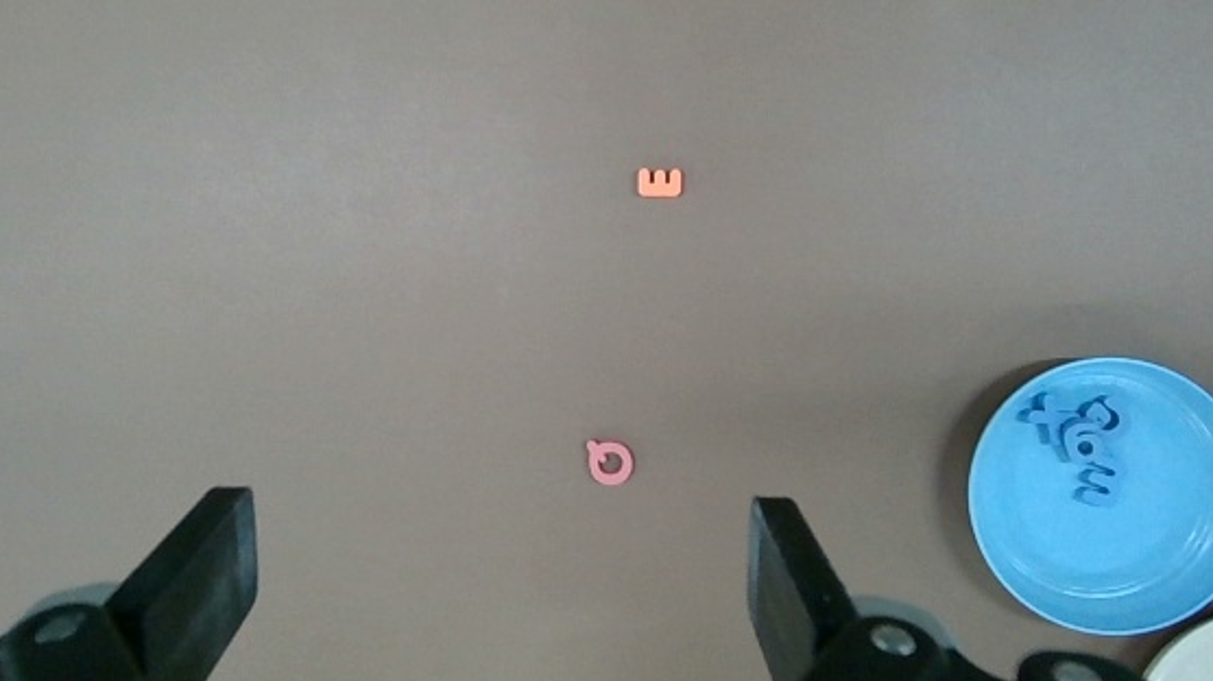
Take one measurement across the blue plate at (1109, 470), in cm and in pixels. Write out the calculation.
Real span ~ 19.5 cm
Edge pixels: (1108, 359), (1108, 634)
Span in the image = 634 - 359 = 275 px
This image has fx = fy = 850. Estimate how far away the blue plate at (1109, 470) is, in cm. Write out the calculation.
Depth = focal length * real span / span in the image = 850 * 19.5 / 275 = 60.3 cm
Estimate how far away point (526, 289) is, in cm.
64.6
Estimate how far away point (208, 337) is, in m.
0.662
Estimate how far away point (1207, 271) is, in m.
0.616
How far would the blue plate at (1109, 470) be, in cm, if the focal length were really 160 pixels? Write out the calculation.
Depth = focal length * real span / span in the image = 160 * 19.5 / 275 = 11.3 cm
